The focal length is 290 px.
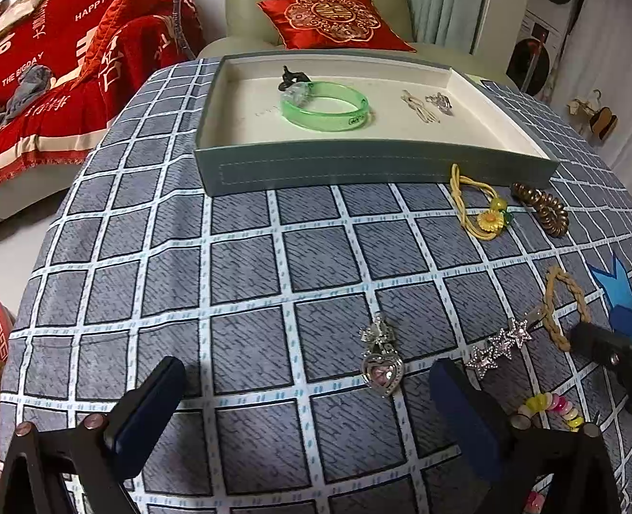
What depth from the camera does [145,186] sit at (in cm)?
17.7

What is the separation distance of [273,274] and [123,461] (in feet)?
0.344

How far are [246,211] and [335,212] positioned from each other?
51mm

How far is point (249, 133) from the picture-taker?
0.209 meters

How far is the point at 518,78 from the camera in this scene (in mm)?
1146

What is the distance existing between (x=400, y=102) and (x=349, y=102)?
0.196ft

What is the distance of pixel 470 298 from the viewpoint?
0.455 ft

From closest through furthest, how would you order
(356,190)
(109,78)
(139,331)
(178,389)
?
1. (178,389)
2. (139,331)
3. (356,190)
4. (109,78)

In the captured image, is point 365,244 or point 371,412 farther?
point 365,244

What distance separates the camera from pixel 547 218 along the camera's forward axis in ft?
0.560

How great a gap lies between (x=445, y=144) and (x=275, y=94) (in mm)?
176

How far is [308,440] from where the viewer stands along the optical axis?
9.7cm

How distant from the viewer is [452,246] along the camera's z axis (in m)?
0.158

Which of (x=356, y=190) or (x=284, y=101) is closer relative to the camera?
(x=356, y=190)

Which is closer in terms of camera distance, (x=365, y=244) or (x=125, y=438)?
(x=125, y=438)

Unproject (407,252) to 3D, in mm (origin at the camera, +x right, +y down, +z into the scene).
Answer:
(49, -3, 153)

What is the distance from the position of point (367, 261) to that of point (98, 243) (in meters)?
0.163

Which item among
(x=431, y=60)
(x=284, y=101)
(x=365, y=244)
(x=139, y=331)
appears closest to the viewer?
(x=139, y=331)

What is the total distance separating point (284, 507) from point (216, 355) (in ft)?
0.231

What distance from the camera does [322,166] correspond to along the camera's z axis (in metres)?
0.166

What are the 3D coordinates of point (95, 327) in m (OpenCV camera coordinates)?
(-0.114, 0.035, 0.116)

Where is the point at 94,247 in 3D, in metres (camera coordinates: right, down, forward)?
(-0.138, -0.008, 0.145)

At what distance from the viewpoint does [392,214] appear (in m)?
0.169
